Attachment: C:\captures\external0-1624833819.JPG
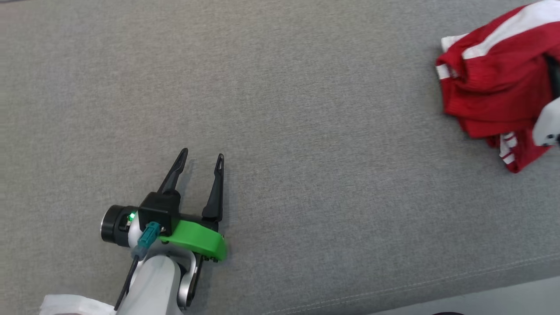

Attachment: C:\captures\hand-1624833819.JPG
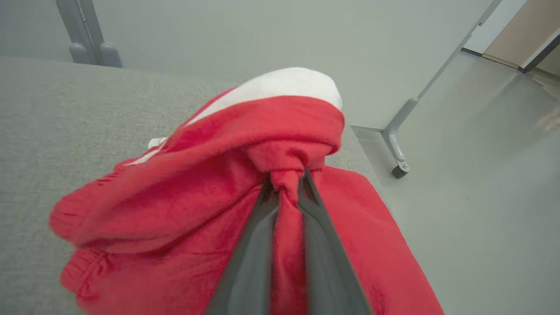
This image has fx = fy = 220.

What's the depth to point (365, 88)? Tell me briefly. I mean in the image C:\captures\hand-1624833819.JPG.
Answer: Around 716 mm.
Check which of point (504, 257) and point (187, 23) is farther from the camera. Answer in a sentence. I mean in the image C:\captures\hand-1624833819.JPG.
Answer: That's point (504, 257).
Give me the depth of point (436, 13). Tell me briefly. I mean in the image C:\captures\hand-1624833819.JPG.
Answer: Approximately 552 mm.
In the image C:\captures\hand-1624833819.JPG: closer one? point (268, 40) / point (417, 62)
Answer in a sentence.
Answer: It's point (268, 40).
